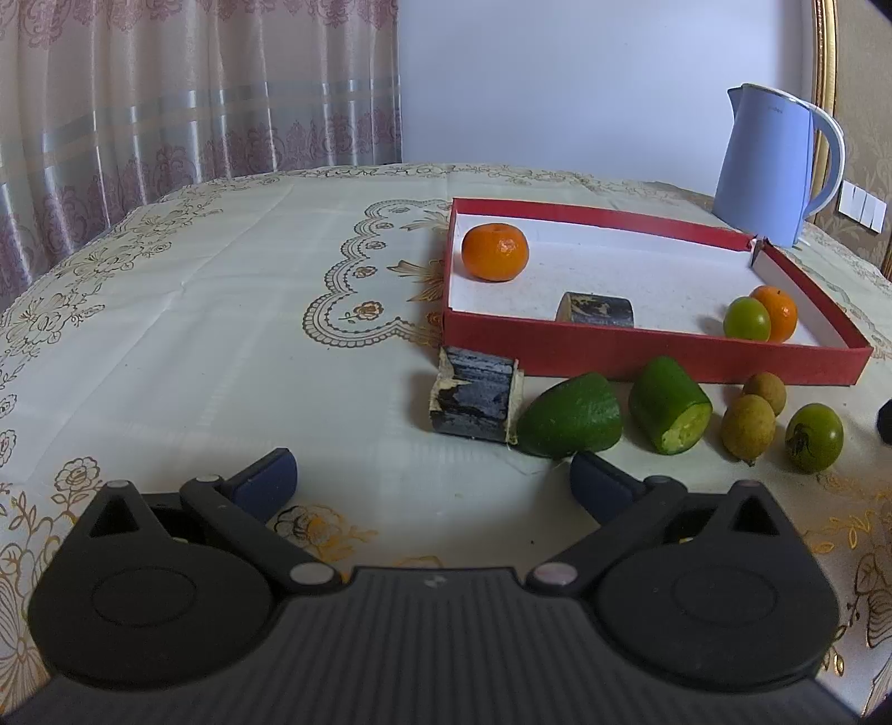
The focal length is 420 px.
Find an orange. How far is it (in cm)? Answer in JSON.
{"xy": [494, 250], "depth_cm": 25.5}
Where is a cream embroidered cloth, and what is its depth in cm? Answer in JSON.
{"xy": [243, 318], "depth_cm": 23.8}
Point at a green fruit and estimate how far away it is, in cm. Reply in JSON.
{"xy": [673, 411], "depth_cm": 14.6}
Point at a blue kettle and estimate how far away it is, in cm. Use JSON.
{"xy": [763, 194], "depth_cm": 41.2}
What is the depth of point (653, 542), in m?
0.071
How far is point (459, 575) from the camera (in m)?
0.061
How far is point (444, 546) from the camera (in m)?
0.125
